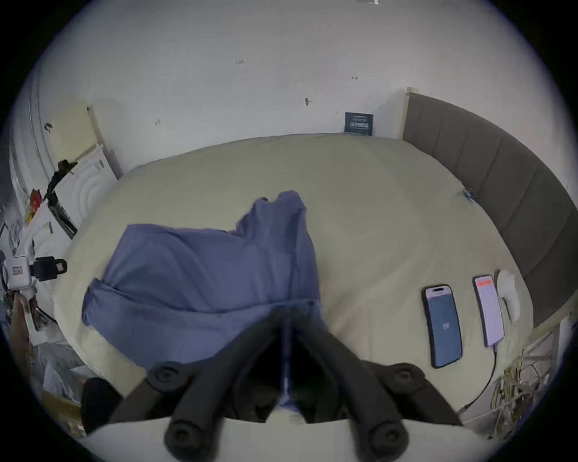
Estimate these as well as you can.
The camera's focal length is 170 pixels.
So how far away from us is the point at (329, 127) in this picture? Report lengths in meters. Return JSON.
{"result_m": 0.872}
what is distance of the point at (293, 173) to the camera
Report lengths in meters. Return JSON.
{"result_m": 0.520}
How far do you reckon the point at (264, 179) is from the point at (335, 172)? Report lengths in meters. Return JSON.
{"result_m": 0.224}
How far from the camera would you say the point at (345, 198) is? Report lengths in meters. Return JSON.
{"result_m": 0.412}
